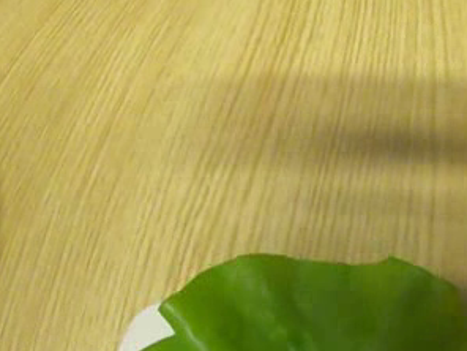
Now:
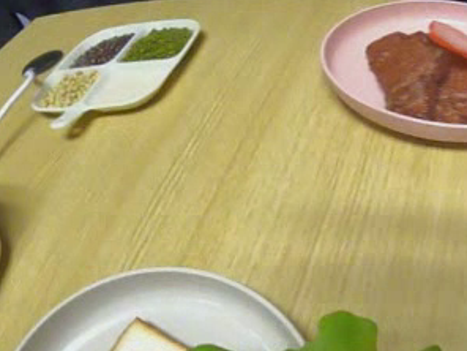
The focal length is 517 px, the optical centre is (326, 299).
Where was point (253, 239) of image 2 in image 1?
out of view
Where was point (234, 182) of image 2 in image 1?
out of view
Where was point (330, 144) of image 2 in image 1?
out of view
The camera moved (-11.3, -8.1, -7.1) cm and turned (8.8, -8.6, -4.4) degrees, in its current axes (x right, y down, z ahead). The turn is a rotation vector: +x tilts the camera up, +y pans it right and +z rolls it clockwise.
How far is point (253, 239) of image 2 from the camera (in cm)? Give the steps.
Match in image 1: out of view, so can't triangulate
Depth ≈ 33.6 cm
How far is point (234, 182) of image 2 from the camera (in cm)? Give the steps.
Match in image 1: out of view, so can't triangulate
Depth ≈ 36.3 cm
